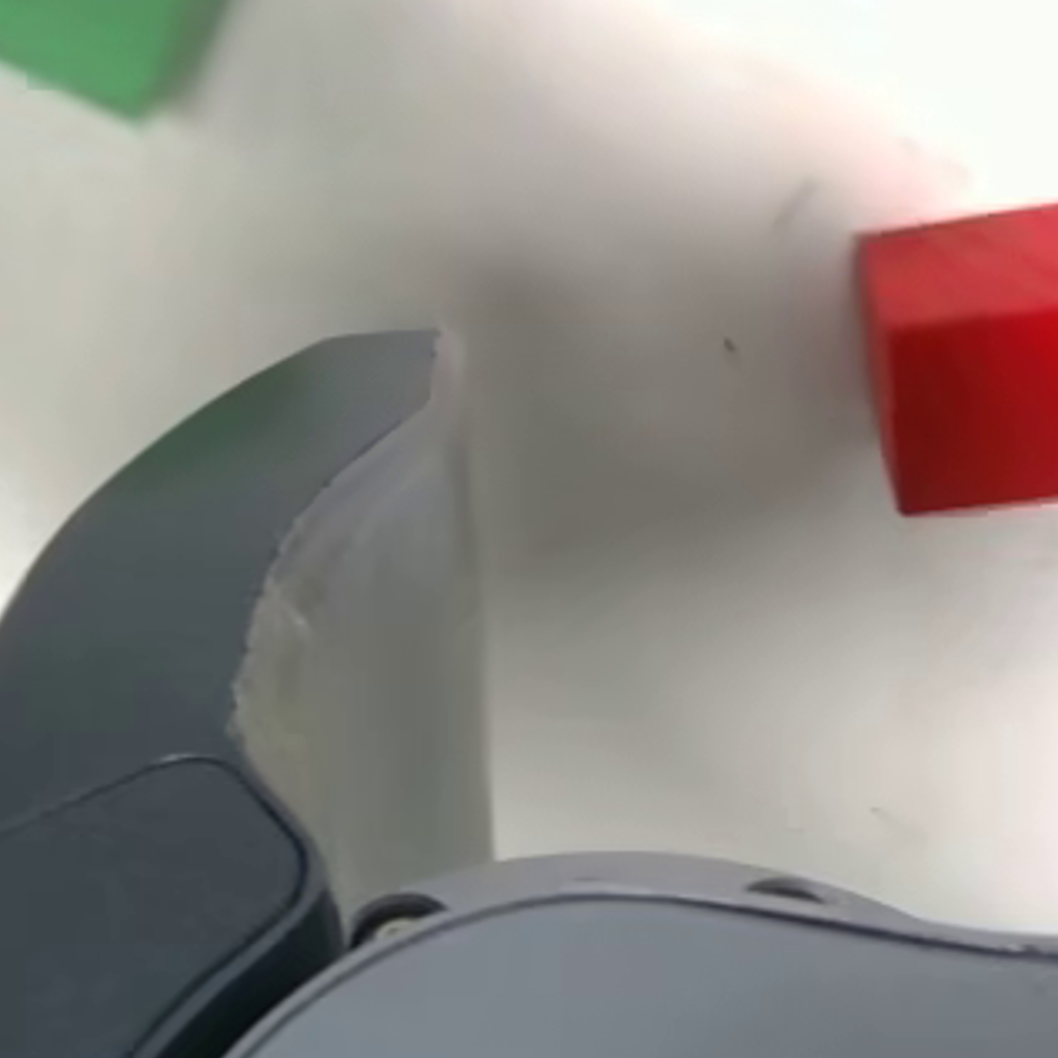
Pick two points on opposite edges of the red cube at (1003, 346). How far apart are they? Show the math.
Real size ≈ 5.4 cm
Edges: (986, 215), (1025, 503)
Size in the image = √((1025 - 986)² + (503 - 215)²) = 291 px
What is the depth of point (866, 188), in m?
0.245
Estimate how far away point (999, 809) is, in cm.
32.8
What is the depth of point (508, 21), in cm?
23.6
